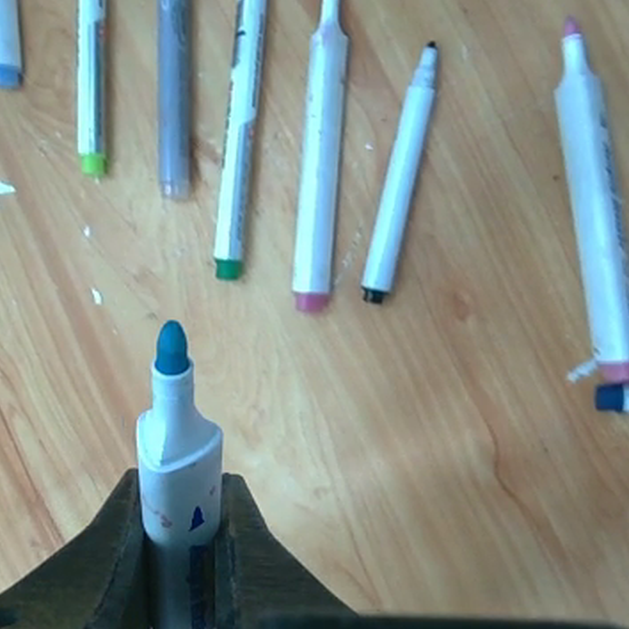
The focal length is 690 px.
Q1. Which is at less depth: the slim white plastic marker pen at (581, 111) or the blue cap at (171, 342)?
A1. the blue cap

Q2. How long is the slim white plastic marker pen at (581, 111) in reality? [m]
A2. approx. 0.111 m

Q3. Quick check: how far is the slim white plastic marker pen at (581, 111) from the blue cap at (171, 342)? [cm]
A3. approx. 17.6 cm

